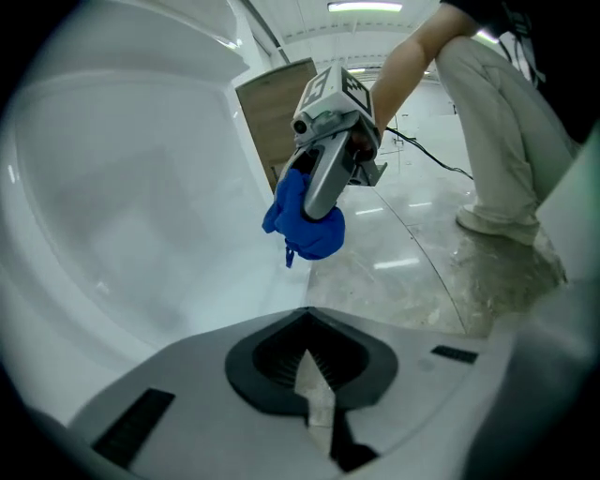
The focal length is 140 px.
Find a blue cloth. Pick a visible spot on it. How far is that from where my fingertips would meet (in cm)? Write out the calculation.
Where the fingertips would meet: pixel (310, 304), depth ≈ 11.0 cm
Blue cloth: pixel (315, 240), depth ≈ 12.9 cm
Ahead = object depth − fingertip depth = 12.9 − 11.0 = 1.9 cm
Right of the fingertips ≈ 0.5 cm
Down from the fingertips ≈ -5.2 cm
Distance = √(ahead² + right² + down²) = √(1.9² + 0.5² + (-5.2)²) = 5.6 cm
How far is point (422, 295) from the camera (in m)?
0.190
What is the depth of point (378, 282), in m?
0.242
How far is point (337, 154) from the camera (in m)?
0.119
